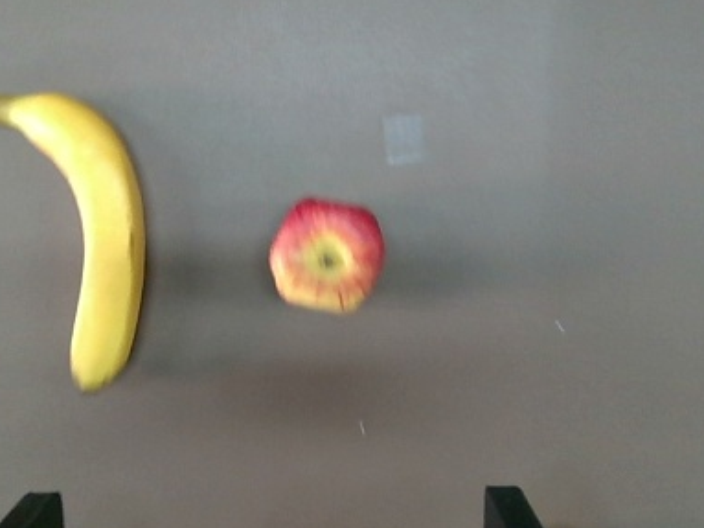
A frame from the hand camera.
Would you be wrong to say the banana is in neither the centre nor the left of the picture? Yes
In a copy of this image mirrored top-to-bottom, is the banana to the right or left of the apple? Left
